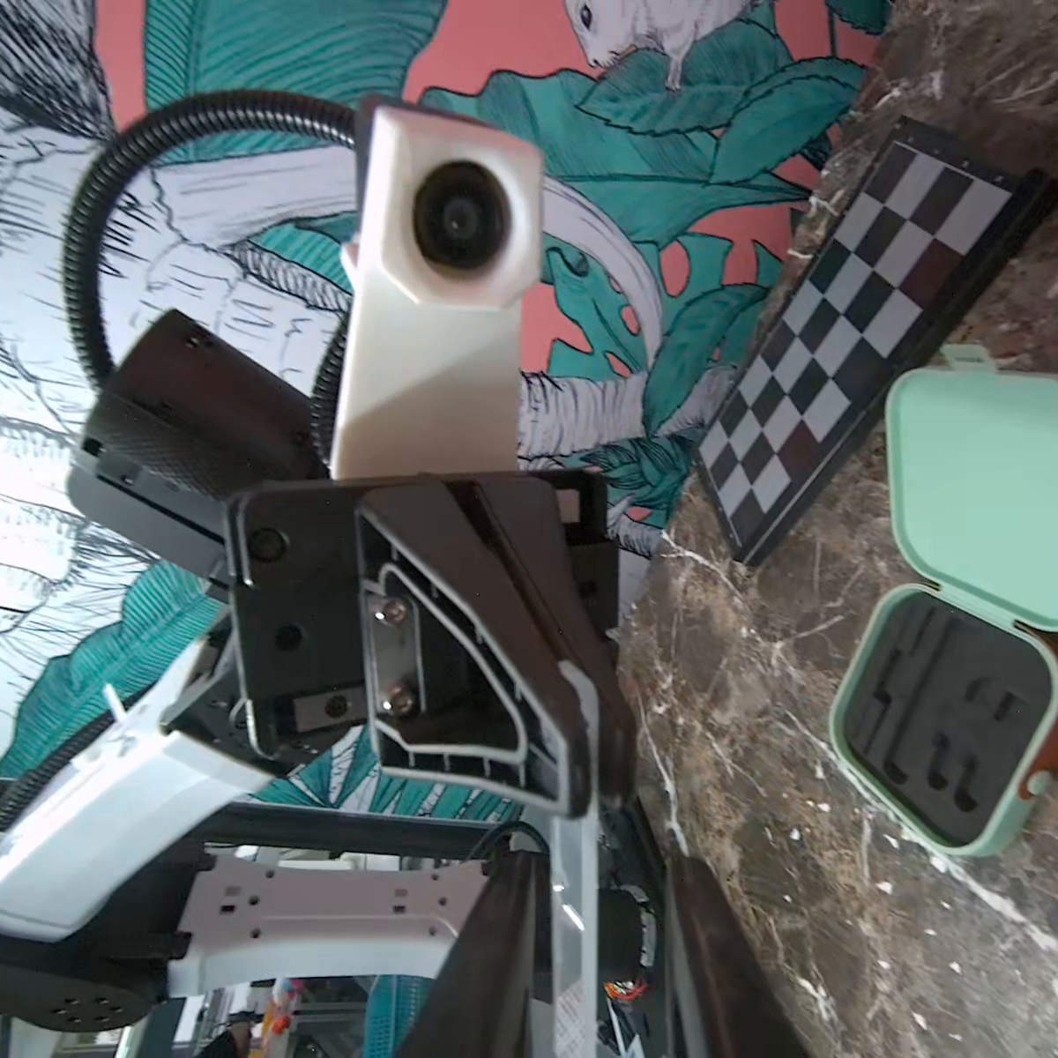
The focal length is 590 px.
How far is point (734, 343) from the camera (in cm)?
64.7
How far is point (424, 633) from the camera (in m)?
0.136
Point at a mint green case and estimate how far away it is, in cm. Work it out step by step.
Position in the image: (1002, 446)
Opposite edges: (932, 848), (1017, 373)
Span in the image = sqrt((1017 - 932)^2 + (848 - 373)^2) = 483 px
Actual span: about 21.2 cm
Distance = focal length * actual span / span in the image = 590 * 21.2 / 483 = 25.9 cm
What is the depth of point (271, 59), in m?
0.456
